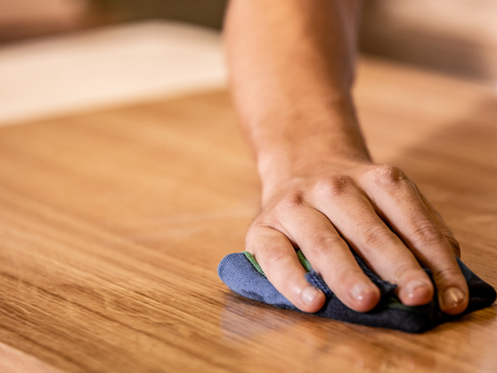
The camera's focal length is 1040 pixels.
<question>What's the depth to the microfiber cloth at [335, 309] (cm)?</question>
<answer>47.1</answer>
<question>Along whichever side is longest, how long is the microfiber cloth at [335, 309] (cm)?</question>
<answer>12.5</answer>
